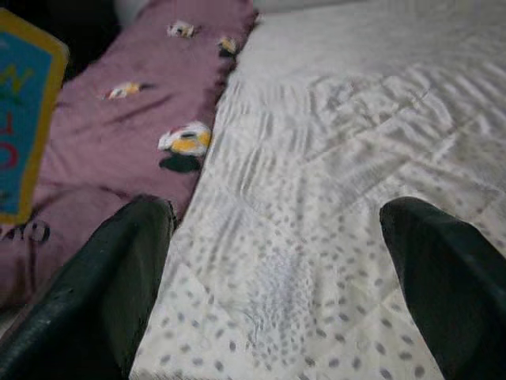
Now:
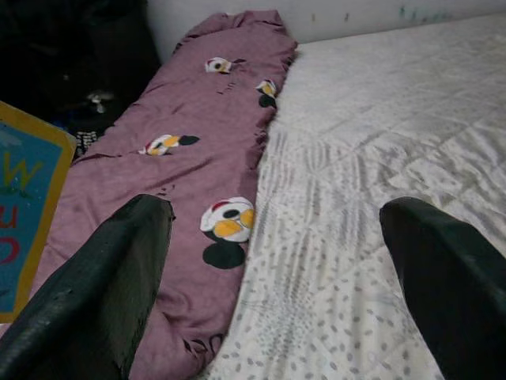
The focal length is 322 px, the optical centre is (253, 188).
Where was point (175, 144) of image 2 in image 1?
[135, 90]
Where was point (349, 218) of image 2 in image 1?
[299, 135]
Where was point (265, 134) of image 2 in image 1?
[224, 79]
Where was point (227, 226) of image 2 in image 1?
[184, 144]
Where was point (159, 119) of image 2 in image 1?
[119, 74]
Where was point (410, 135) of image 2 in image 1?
[358, 75]
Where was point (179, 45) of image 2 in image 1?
[142, 12]
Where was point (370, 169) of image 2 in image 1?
[320, 100]
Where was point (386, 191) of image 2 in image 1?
[333, 114]
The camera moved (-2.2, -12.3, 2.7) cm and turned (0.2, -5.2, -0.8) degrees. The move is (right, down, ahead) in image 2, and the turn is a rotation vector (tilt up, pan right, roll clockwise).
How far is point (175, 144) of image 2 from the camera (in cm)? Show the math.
Match in image 1: (135, 90)
Lens distortion: small
Without the rotation = (135, 90) rotated by (-0.2, 5.2, 0.8) degrees = (169, 93)
Disparity in y = 93 - 144 = -51 px
Pixels from centre = 93 - 188 = -95 px
Depth = (focal length * move down - pixels from centre * move ahead) / disparity = (322 * (-12.3) - (-95) * 2.7) / (-51) = (-3960.6 - (-256.5)) / (-51) = -3704.1 / (-51) = 72.6 cm
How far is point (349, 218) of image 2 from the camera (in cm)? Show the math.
Match in image 1: (299, 135)
Lens distortion: small
Without the rotation = (299, 135) rotated by (-0.2, 5.2, 0.8) degrees = (330, 136)
Disparity in y = 136 - 218 = -82 px
Pixels from centre = 136 - 188 = -52 px
Depth = (focal length * move down - pixels from centre * move ahead) / disparity = (322 * (-12.3) - (-52) * 2.7) / (-82) = (-3960.6 - (-140.4)) / (-82) = -3820.2 / (-82) = 46.6 cm
